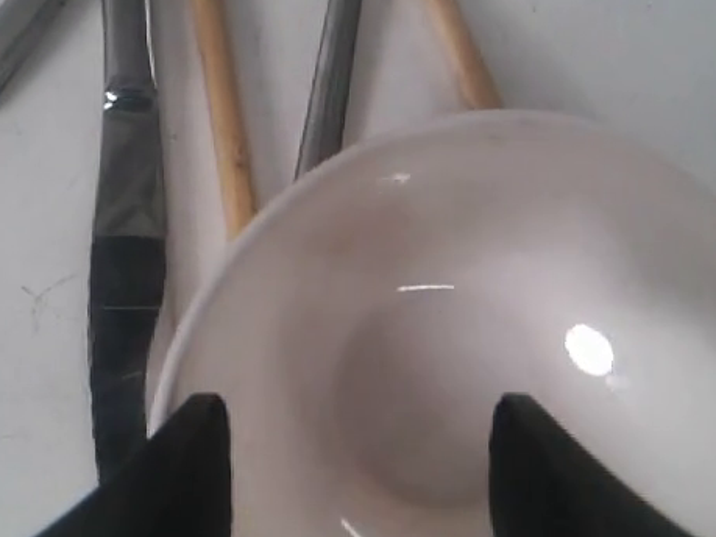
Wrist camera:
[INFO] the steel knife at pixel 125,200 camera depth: 15.6 centimeters
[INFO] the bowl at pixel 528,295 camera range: 16.7 centimeters
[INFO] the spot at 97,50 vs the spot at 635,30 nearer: The spot at 97,50
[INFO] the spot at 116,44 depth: 15.7 centimeters
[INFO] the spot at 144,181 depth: 15.7 centimeters
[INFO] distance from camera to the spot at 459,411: 16.8 centimeters
